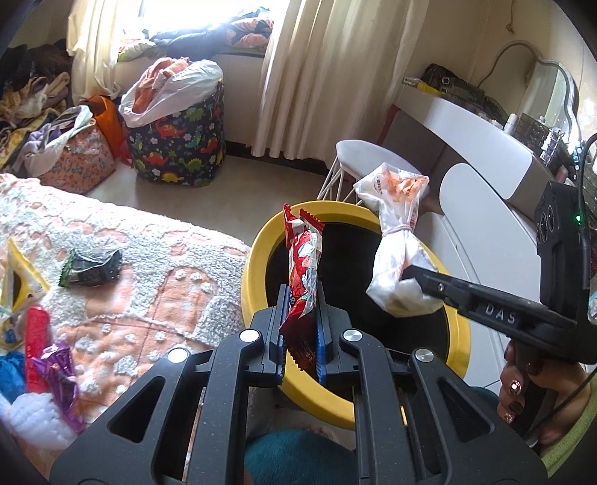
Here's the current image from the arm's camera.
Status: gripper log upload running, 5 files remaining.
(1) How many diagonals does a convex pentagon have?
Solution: Five diagonals
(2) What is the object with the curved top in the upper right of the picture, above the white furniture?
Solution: It is a mirror.
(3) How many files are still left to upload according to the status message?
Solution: There are 5 files remaining.
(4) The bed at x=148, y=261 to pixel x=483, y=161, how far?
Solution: Around 28.3 inches
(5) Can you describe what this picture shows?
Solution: A gripper holds a red wrapper over a yellow-rimmed bin in a bedroom, while another gripper on the right holds a knotted white plastic bag.
